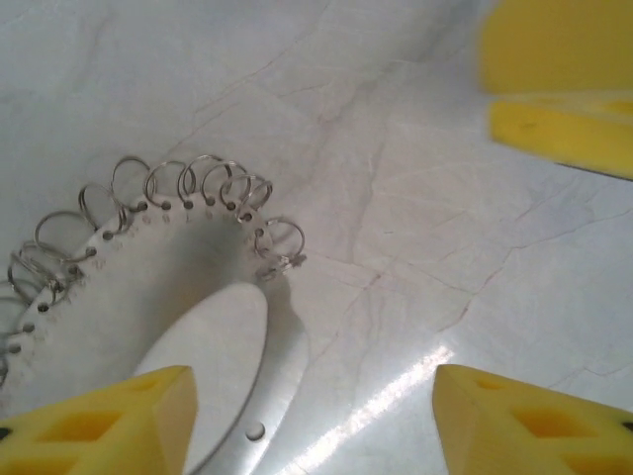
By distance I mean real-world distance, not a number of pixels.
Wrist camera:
What's the as-the-crow-flies distance from the spot at pixel [494, 389] to the spot at pixel [360, 205]?
=> 13.0 centimetres
What's the as-the-crow-flies distance from the spot at pixel [348, 53] to the spot at pixel [87, 304]?
=> 17.1 centimetres
What's the as-the-crow-flies distance from the spot at pixel [107, 166] to the spot at pixel [123, 332]?
=> 7.3 centimetres
How far is the spot at pixel [107, 166] from where the picture was taken?
=> 17.0 centimetres
is the spot at pixel [123, 332] further away than 30 centimetres from cam
=> no
Tell me the distance from the viewpoint to the spot at pixel [494, 389].
=> 7.6 centimetres
